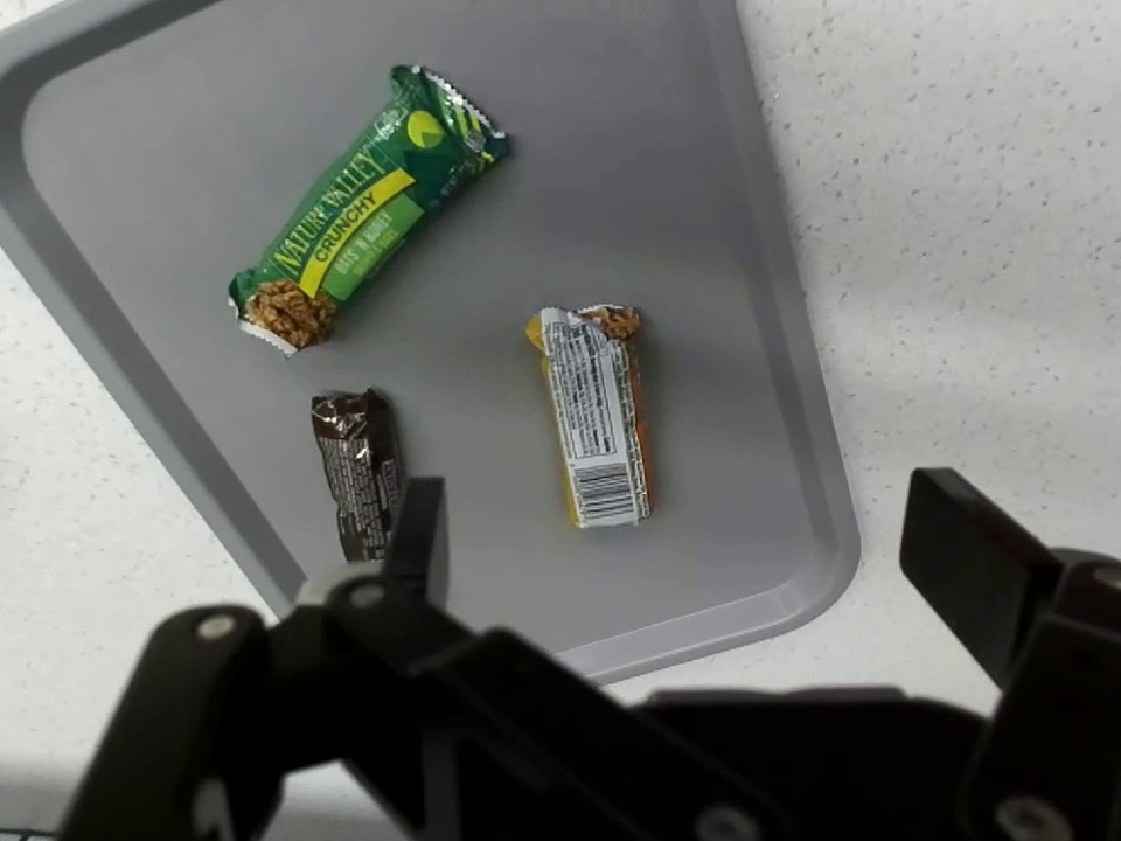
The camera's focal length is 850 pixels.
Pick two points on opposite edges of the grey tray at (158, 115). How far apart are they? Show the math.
Real size ≈ 32.8 cm
Edges: (72, 339), (812, 339)
Size in pixels = 812 - 72 = 740 px
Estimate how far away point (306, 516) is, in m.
0.446
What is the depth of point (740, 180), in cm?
35.4
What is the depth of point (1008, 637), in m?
0.125
